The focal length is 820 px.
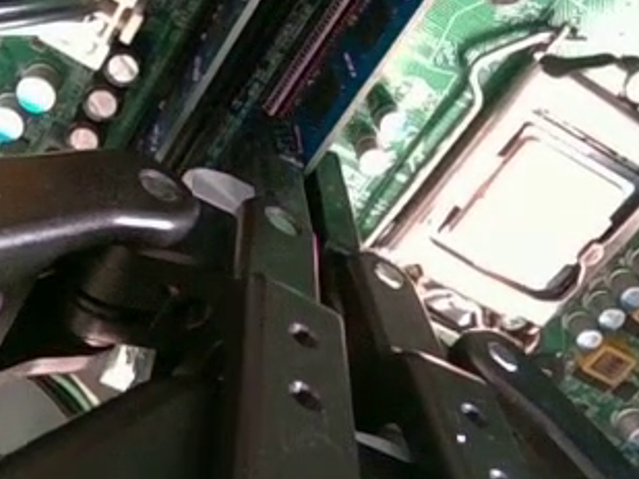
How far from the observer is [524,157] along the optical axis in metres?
0.18

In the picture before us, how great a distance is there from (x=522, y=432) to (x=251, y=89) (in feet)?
0.28

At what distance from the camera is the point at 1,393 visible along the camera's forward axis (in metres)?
0.22

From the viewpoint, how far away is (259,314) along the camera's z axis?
0.321 feet

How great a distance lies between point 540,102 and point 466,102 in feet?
0.05

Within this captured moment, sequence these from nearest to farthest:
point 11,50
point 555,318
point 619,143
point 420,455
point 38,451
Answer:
point 38,451, point 420,455, point 11,50, point 619,143, point 555,318

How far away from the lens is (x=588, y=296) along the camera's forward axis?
8.00 inches

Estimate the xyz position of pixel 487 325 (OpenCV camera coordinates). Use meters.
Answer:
(0.040, 0.021, 0.205)

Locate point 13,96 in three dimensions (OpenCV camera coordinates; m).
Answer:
(-0.063, -0.030, 0.162)

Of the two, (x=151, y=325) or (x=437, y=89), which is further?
(x=437, y=89)

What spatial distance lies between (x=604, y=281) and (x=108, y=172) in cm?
13.3

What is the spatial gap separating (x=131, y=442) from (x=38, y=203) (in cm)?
3.4

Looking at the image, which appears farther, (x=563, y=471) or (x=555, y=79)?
(x=555, y=79)

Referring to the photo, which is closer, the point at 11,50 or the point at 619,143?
the point at 11,50

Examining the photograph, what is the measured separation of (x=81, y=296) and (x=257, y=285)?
0.02 metres

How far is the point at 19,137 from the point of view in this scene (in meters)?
0.17

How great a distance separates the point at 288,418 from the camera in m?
0.08

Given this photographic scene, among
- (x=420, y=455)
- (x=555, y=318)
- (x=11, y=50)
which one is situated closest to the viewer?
(x=420, y=455)

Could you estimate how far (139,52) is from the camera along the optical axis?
15.6 centimetres

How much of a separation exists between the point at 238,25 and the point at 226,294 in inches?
2.09

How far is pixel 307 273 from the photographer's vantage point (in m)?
0.12

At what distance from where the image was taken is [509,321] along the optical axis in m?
0.20

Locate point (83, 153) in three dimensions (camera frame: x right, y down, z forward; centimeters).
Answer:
(-3.3, -1.2, 11.2)
